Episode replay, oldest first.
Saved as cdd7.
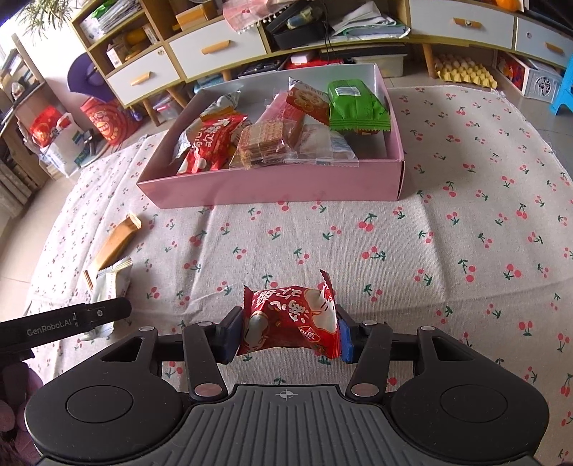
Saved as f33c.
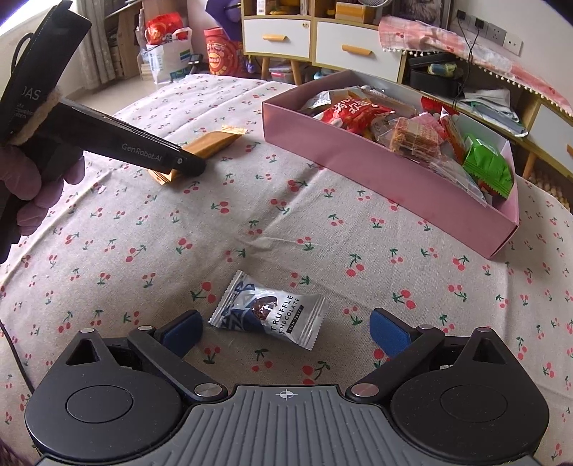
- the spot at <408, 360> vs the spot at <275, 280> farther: the spot at <275, 280>
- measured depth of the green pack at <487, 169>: 19.0 cm
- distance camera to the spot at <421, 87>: 76.4 cm
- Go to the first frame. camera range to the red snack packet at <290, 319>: 11.5 cm
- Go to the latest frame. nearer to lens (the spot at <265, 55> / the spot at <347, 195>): the spot at <347, 195>
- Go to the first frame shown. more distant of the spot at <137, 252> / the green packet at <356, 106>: the spot at <137, 252>
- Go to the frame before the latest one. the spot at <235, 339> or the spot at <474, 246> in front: the spot at <235, 339>
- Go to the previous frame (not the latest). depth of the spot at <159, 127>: 114.3 cm
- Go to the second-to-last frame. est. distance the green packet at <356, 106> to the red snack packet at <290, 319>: 19.4 cm
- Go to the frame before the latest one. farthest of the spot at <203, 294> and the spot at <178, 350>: the spot at <203, 294>
